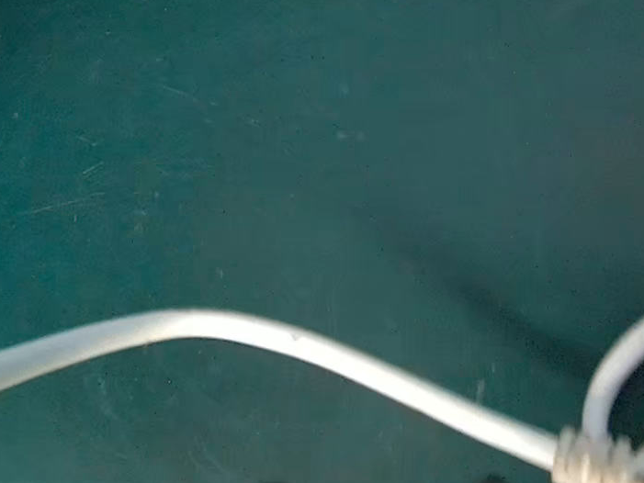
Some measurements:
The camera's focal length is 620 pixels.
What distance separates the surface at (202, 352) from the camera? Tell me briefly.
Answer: Approximately 27.2cm.
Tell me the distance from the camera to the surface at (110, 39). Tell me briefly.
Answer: It's about 38.4cm away.
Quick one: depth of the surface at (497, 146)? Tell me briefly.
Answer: Roughly 22.2cm.
